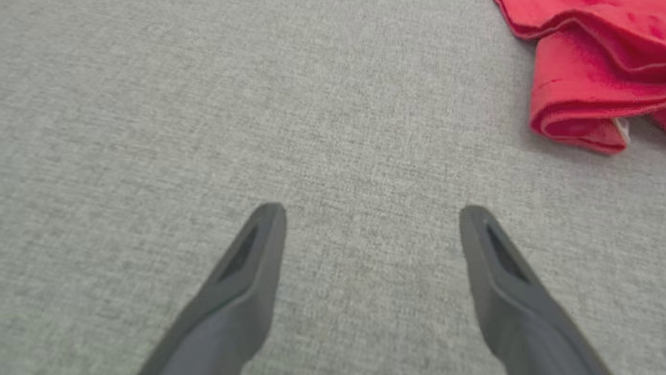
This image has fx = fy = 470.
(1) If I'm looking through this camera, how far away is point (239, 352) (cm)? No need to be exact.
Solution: Point (239, 352) sits about 8 cm away.
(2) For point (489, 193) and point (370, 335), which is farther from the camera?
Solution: Point (489, 193) is further.
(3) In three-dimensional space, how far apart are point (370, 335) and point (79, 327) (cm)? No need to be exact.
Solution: That's roughly 7 cm.
